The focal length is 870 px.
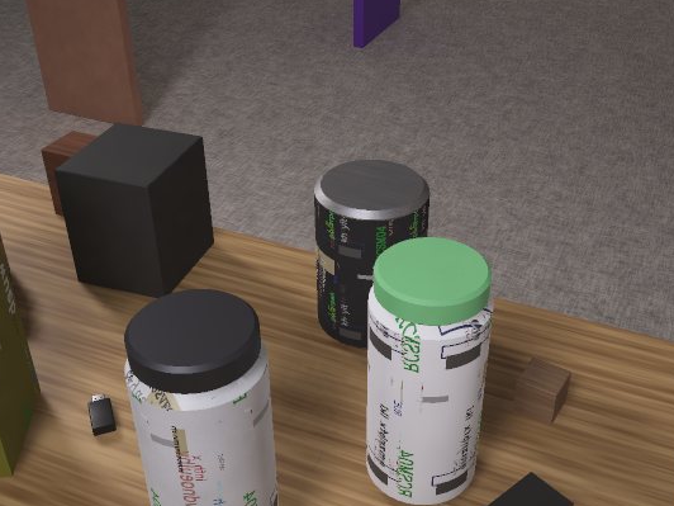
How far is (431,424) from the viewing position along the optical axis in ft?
1.428

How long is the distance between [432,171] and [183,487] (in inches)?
95.87

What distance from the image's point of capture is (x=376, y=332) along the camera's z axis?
423 millimetres

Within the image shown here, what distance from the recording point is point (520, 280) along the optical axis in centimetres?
226.7

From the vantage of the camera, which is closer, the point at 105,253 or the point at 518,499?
the point at 518,499

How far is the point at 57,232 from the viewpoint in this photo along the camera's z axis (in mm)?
714

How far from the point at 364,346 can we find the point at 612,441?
17.0 centimetres

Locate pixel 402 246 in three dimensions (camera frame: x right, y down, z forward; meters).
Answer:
(0.033, -0.003, 0.435)

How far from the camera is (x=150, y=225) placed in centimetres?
60.1

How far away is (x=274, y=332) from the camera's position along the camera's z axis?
604 mm

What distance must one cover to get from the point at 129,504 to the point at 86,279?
0.218m

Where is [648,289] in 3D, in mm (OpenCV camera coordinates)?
(813, 96, 2227)

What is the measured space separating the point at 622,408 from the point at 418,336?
0.201m

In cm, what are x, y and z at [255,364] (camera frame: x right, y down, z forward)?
(-3.5, 4.8, 37.7)

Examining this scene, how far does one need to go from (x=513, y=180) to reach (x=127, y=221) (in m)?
2.231

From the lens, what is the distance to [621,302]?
85.96 inches

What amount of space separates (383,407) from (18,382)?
0.727 feet

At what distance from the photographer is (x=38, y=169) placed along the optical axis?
279.7cm

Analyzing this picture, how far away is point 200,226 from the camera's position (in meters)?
0.669
